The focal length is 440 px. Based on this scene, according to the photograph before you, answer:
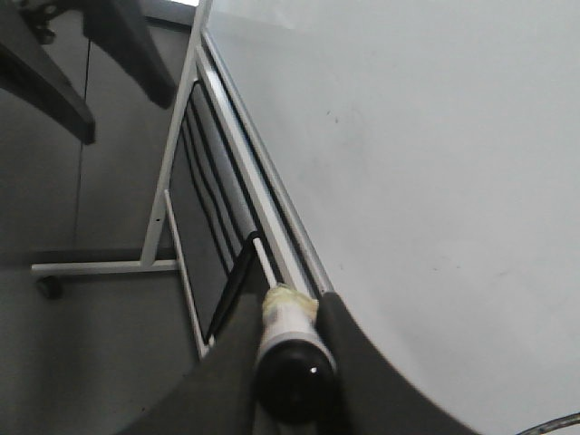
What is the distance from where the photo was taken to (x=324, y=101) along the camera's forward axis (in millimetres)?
449

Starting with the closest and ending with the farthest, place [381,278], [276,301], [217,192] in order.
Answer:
[276,301] → [381,278] → [217,192]

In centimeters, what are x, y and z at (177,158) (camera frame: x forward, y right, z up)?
(95.2, -24.9, 10.7)

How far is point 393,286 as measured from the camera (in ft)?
1.173

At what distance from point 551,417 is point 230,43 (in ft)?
2.037

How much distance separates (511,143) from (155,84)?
20.6 centimetres

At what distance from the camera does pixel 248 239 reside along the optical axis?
2.014ft

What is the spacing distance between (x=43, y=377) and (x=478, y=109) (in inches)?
45.38

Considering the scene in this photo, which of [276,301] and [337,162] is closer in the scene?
[276,301]

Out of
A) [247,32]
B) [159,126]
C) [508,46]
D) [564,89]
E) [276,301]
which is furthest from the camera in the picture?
[159,126]

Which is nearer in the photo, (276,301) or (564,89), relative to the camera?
(276,301)

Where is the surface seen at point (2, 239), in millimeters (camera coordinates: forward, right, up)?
(1107, -720, -79)

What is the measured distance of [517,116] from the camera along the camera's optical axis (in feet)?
0.867

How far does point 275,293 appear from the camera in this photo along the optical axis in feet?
0.434

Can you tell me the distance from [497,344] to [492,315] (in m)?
0.017

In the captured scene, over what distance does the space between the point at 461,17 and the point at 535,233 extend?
0.497ft

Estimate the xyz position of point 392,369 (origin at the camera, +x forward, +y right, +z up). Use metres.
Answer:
(0.080, 0.018, -0.029)

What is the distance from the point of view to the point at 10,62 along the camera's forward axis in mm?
188

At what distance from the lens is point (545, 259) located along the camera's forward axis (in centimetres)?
24.9

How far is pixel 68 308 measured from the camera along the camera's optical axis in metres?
1.214

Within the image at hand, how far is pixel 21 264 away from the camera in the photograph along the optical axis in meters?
1.194

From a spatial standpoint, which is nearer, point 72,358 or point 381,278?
point 381,278
